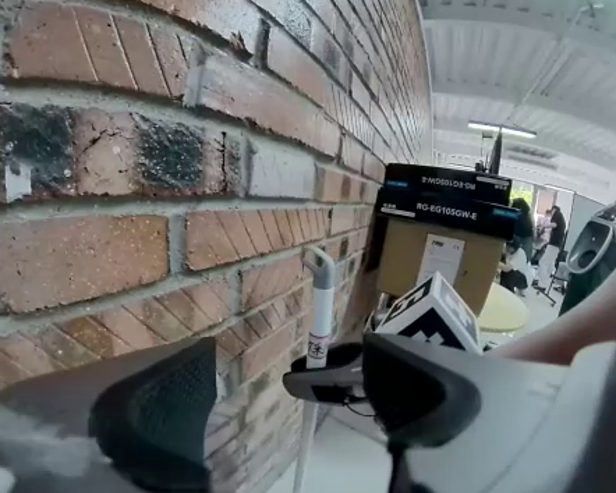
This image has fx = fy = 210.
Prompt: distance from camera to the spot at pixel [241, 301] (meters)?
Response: approx. 0.209 m

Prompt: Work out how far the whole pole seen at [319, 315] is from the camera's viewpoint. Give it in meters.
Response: approx. 0.200 m

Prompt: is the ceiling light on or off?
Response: The ceiling light looks to be on.

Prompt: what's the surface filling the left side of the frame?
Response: It's a brick wall with pale mortar lines.

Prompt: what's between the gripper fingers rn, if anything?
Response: A white pole with a curved grey top is between the fingers, though it's not clear they're gripping it.

